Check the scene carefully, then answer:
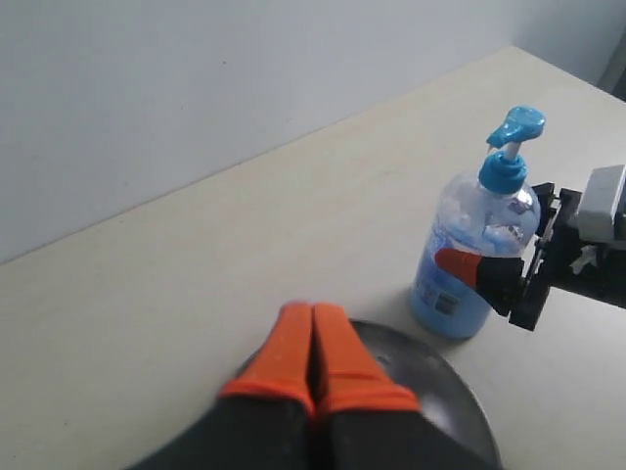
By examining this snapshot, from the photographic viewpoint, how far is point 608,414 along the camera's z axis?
471 mm

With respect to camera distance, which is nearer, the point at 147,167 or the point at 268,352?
the point at 268,352

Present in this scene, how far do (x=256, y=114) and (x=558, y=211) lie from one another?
15.87 inches

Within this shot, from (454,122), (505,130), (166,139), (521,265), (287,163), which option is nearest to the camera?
(505,130)

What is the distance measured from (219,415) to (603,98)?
96.3 cm

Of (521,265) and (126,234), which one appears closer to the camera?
(521,265)

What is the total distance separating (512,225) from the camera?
0.400 meters

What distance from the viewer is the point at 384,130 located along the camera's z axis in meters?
0.776

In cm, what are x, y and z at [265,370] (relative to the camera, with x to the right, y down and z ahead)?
(-0.8, 2.7, 8.4)

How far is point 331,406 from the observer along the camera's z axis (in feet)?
0.253

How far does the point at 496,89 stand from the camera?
0.860m

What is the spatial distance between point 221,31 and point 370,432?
546 mm

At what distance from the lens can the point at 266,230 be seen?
0.627m

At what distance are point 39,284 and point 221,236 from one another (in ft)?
0.701

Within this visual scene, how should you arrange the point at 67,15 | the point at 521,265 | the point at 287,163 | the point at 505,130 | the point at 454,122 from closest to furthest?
the point at 505,130
the point at 521,265
the point at 67,15
the point at 287,163
the point at 454,122

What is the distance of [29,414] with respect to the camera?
1.518 ft

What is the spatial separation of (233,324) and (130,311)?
4.59 inches

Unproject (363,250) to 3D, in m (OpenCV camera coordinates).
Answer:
(0.066, 0.047, 0.606)

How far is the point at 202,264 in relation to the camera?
1.927ft

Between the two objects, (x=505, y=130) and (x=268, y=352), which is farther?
(x=505, y=130)

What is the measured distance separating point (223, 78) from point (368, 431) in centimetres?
56.9

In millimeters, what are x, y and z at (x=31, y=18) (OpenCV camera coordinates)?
(-246, -172, 430)

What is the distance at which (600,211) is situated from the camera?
0.332 metres
